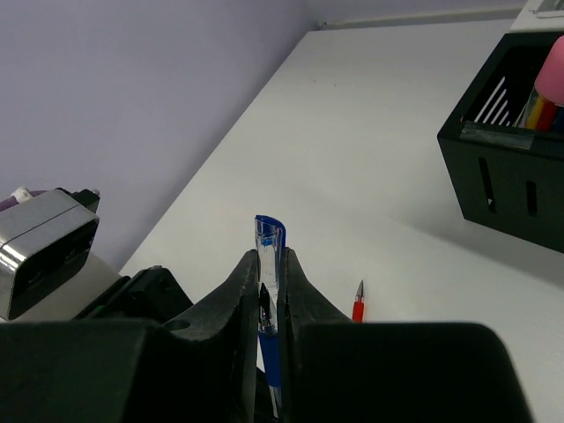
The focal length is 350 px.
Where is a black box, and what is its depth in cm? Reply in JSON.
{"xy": [506, 169], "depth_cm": 24.1}
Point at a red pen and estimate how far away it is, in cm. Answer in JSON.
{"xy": [359, 300], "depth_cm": 35.7}
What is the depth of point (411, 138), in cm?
43.5
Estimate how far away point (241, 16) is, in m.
0.657
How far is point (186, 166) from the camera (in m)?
0.684
